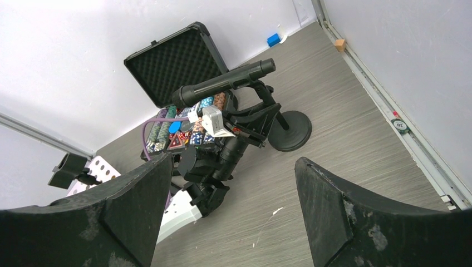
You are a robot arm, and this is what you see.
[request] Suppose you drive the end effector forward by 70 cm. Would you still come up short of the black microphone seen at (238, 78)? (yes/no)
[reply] no
